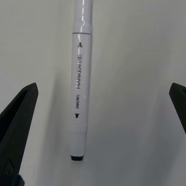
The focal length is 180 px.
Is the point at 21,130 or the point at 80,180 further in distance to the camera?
the point at 80,180

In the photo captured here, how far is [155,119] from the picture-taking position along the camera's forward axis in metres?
0.170

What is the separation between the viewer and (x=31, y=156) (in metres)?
0.184

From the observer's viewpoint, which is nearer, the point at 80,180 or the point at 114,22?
the point at 114,22

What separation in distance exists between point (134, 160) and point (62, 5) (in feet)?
0.542

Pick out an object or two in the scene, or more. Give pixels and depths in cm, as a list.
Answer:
- marker (80, 86): 15.4 cm

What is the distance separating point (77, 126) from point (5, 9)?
12.7cm

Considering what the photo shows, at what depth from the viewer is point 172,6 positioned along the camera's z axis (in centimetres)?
15.4

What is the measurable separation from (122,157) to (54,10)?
157 mm

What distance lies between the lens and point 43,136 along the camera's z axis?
179 millimetres

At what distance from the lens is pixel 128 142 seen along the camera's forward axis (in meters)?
0.175

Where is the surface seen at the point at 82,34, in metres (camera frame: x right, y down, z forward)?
(-0.009, -0.050, 0.149)

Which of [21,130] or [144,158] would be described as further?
[144,158]

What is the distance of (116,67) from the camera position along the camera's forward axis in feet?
0.542

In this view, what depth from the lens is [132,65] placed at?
0.164 metres

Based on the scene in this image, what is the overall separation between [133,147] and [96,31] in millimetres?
118

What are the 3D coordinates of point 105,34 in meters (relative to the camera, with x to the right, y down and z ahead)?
(0.012, -0.054, 0.161)

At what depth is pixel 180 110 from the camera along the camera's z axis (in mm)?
106
